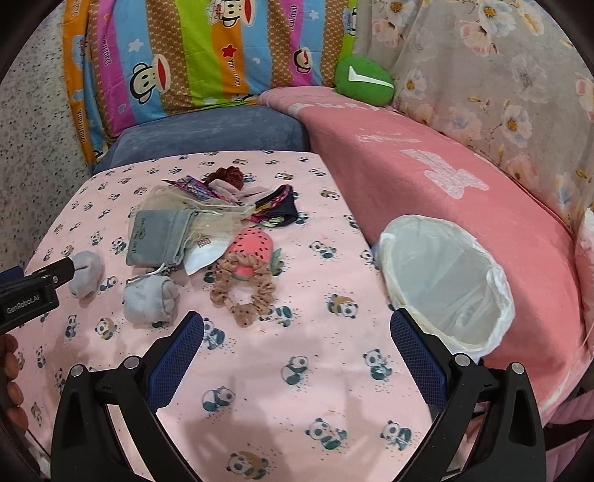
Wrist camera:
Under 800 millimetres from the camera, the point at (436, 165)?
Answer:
yes
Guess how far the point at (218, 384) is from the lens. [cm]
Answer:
18 centimetres
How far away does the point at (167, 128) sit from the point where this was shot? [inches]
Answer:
27 inches
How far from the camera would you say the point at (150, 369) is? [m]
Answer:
0.06 metres
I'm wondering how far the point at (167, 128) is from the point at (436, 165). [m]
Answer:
0.91 metres
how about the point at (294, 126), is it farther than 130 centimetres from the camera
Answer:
no
